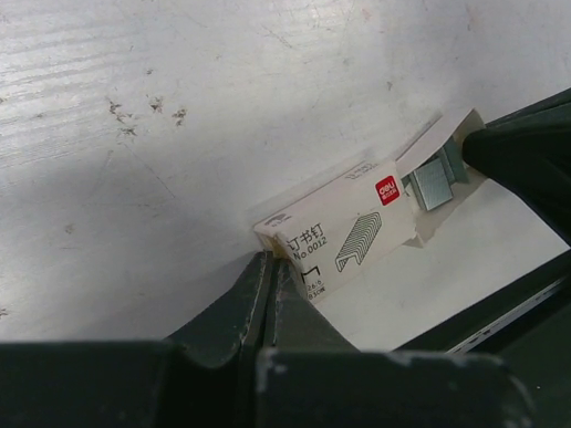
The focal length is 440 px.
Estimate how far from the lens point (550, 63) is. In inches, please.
8.1
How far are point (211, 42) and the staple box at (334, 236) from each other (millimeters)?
72
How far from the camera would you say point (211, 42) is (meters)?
0.136
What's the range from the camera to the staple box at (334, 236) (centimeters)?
14.2
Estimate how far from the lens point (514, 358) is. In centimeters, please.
22.2
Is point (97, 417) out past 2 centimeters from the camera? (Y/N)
Y
